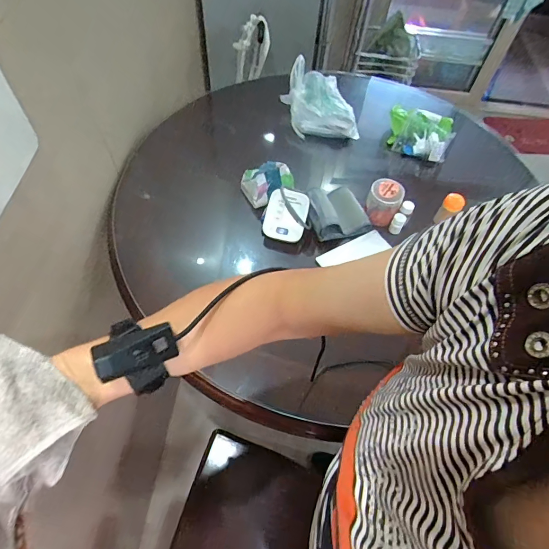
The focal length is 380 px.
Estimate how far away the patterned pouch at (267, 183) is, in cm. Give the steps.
Edge pixels: (244, 195), (288, 166)
True size ~ 14.0 cm
Size in the image = sqrt((288 - 244)**2 + (195 - 166)**2) = 53 px
Distance = focal length * true size / size in the image = 380 * 14.0 / 53 = 100.4 cm
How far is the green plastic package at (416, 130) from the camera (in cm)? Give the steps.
Edge pixels: (389, 117), (455, 134)
True size ~ 21.1 cm
Size in the image = sqrt((455 - 389)**2 + (134 - 117)**2) = 68 px
Distance = focal length * true size / size in the image = 380 * 21.1 / 68 = 117.9 cm
